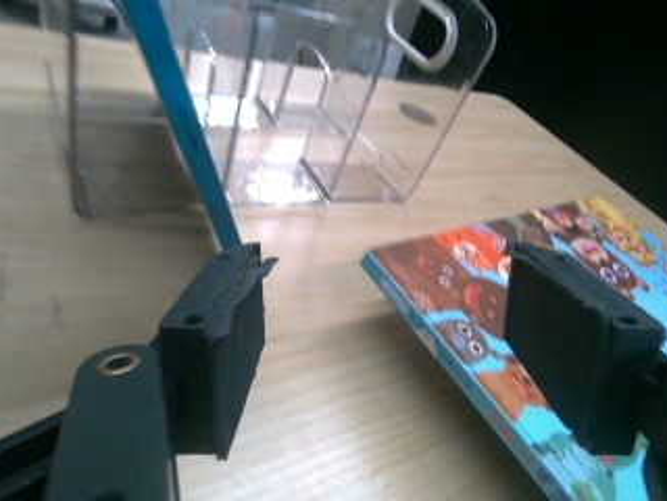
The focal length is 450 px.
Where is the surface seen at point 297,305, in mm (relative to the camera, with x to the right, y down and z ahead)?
(-20, 31, 251)

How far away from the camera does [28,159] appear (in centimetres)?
26.3

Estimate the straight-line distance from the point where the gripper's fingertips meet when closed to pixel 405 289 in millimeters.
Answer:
98

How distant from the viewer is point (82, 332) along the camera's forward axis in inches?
7.78

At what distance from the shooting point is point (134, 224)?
0.254 m

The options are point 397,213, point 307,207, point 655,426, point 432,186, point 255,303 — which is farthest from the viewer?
point 432,186

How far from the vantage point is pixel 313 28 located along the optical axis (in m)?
0.312

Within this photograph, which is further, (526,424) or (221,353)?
(526,424)

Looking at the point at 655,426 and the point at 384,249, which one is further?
the point at 384,249

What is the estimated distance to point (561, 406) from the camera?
7.8cm

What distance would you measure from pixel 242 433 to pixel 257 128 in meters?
0.257

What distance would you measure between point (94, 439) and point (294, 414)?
15.9 cm

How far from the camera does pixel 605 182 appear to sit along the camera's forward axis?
57.6 centimetres

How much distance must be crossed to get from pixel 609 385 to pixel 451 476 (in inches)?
6.45

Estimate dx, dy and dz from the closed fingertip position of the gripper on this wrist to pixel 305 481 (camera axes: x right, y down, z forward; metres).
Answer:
(-0.022, 0.087, 0.071)

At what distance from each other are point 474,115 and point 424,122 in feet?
0.940

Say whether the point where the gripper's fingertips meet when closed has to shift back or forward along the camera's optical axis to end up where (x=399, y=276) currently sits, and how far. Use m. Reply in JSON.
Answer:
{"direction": "forward", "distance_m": 0.100}

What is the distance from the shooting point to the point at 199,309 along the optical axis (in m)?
0.075

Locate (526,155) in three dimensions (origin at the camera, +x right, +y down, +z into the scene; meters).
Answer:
(0.236, -0.116, 0.548)

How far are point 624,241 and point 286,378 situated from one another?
10.67 inches

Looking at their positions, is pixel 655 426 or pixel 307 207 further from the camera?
pixel 307 207

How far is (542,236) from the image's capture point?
0.959ft

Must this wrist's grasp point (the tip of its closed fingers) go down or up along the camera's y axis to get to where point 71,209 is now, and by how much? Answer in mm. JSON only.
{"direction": "up", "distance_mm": 29}

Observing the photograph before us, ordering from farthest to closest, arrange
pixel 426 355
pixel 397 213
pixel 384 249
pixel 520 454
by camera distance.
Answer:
1. pixel 397 213
2. pixel 426 355
3. pixel 384 249
4. pixel 520 454

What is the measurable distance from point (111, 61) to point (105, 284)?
244 mm

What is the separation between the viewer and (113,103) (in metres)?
0.333

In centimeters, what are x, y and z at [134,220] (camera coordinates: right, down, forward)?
(-11.2, -1.7, 25.6)
